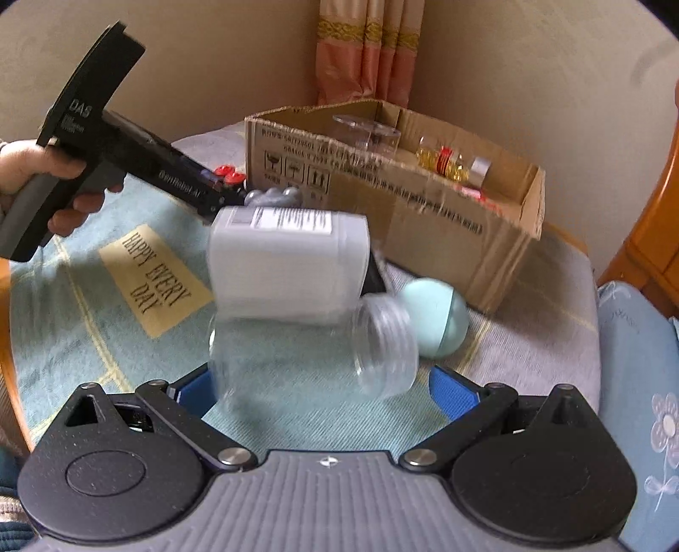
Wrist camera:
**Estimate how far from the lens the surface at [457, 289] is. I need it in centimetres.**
21.7 centimetres

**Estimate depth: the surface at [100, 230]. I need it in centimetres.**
23.5 centimetres

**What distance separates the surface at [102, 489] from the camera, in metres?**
0.037 metres

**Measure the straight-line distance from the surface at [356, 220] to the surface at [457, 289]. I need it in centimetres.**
10.0 centimetres

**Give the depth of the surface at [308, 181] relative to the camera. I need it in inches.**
9.6 inches

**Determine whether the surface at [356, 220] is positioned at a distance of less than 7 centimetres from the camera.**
no

